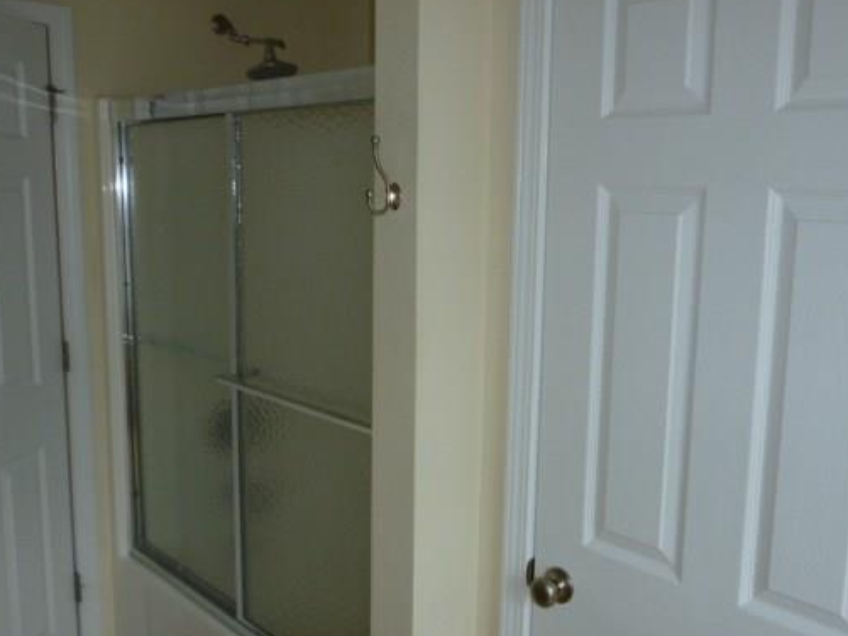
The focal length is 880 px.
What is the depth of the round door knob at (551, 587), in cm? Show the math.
Endpoints: (529, 588), (574, 588)
Real span ≈ 7.9 cm
Span in the image = 574 - 529 = 45 px
Depth = focal length × real span / span in the image = 880 × 7.9 / 45 = 154.5 cm
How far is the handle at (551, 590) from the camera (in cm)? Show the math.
Endpoints: (529, 588), (574, 588)
Real span ≈ 7.9 cm
Span in the image = 574 - 529 = 45 px
Depth = focal length × real span / span in the image = 880 × 7.9 / 45 = 154.5 cm
